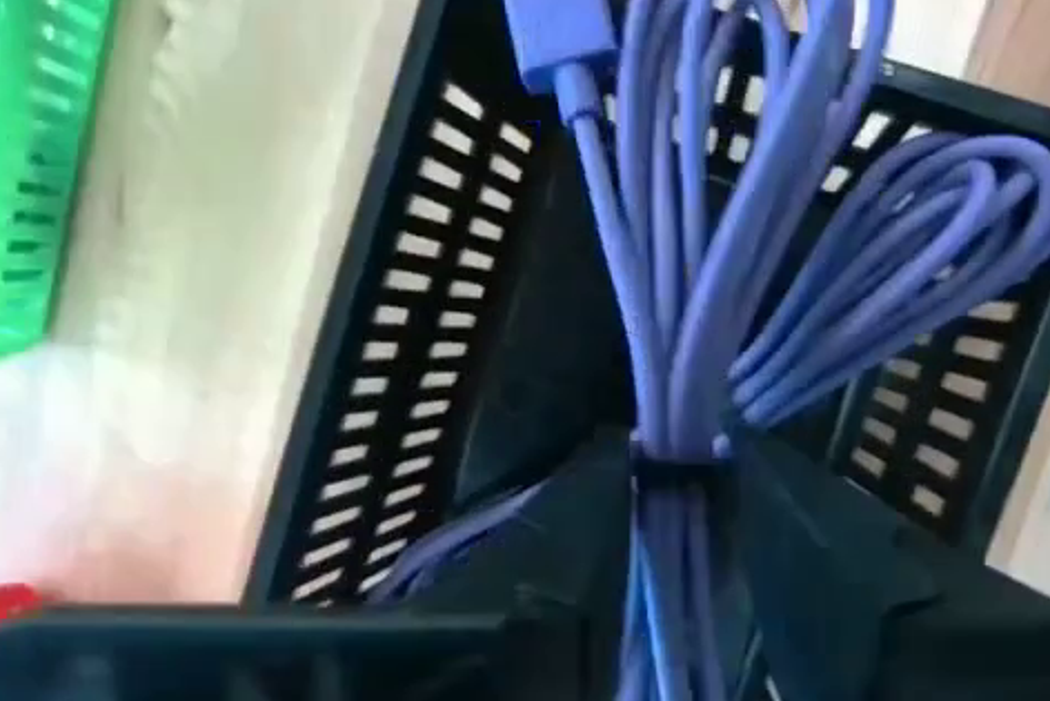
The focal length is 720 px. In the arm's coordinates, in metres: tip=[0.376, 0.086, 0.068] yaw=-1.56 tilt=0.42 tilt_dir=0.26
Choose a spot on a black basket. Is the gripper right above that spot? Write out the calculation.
Black basket: at (423, 277)
Spot straight below the gripper: (683, 475)
Error right in the image ~ -0.051 m
Error up in the image ~ 0.036 m
Image right, in the arm's axes = (cos(yaw), sin(yaw)) = (cos(-1.56), sin(-1.56)) = (0.011, -1.000)
Image up, in the arm's axes = (-sin(yaw), cos(yaw)) = (1.000, 0.011)
Move = error right * image right + error up * image up = -0.051 * (0.011, -1.000) + 0.036 * (1.000, 0.011) = (0.035, 0.051) m
Target = tip + move = (0.376, 0.086) + (0.035, 0.051) = (0.411, 0.137) m
Length of the move = sqrt(0.035**2 + 0.051**2) = 0.062 m
Lined up (within 0.02 m)? 0.062 >= 0.02, so no
